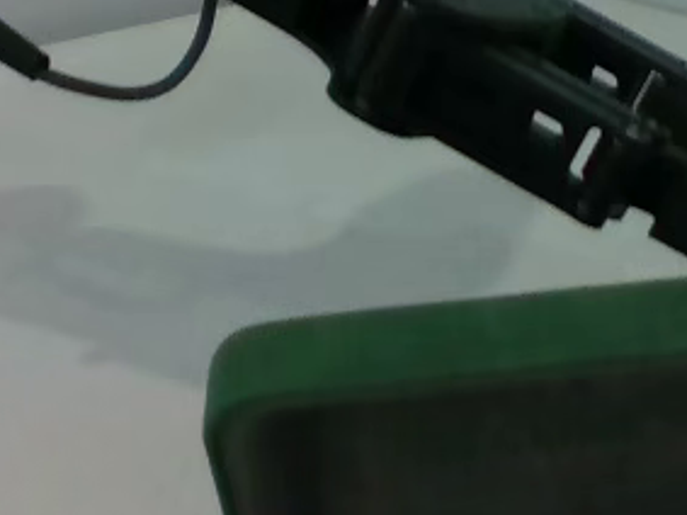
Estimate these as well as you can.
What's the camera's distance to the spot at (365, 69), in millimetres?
The depth is 271 mm.

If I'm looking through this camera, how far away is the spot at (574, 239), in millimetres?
Its depth is about 445 mm.

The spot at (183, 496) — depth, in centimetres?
Approximately 33.1 cm.

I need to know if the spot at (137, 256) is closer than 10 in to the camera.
No

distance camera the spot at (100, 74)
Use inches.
It's 26.1 in away.

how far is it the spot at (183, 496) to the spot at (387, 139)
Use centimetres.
Around 24.6 cm.

